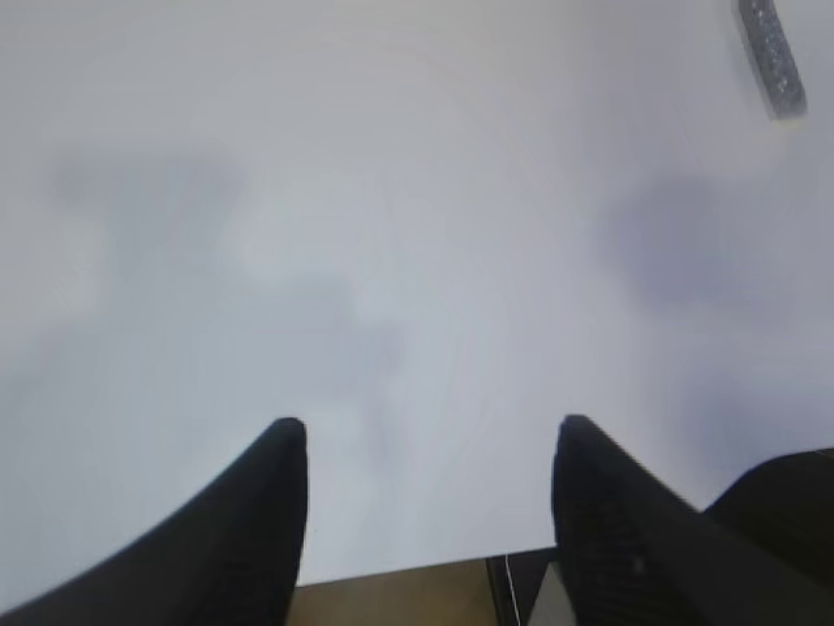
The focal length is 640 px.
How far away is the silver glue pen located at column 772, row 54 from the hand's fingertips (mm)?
Roughly 303 mm.
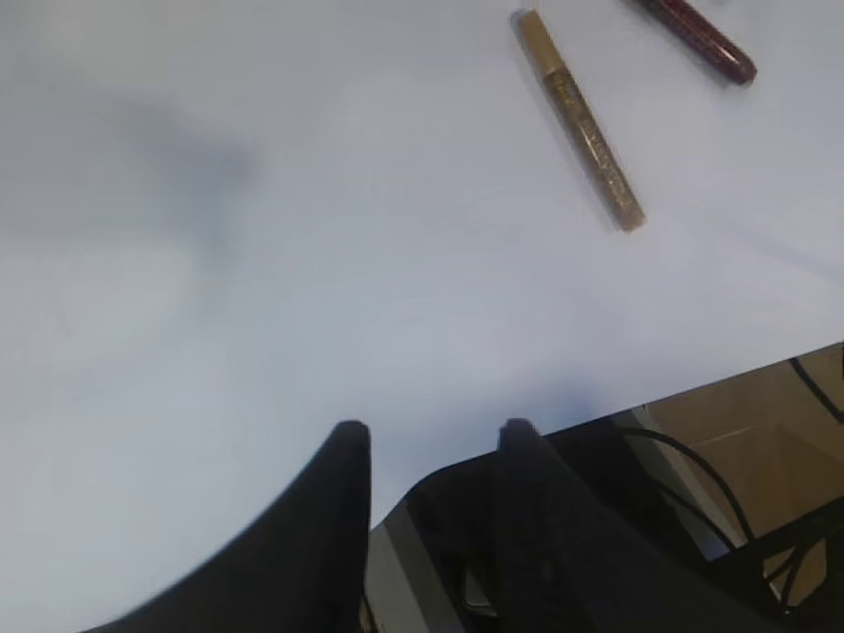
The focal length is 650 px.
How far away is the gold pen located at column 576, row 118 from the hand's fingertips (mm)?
Roughly 274 mm.
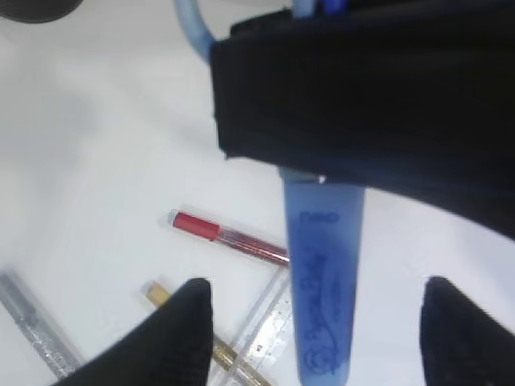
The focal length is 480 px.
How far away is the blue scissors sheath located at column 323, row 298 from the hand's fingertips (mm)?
Roughly 12 mm.
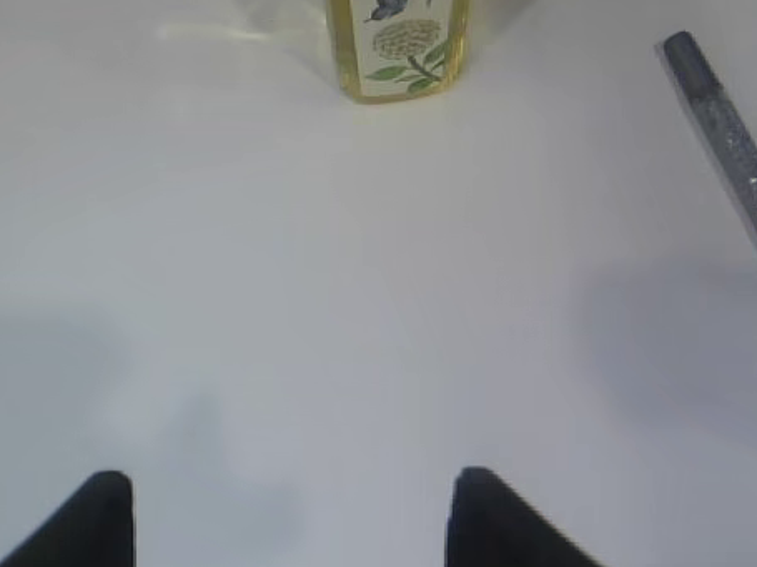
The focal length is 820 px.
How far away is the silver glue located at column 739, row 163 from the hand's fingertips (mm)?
Roughly 318 mm.
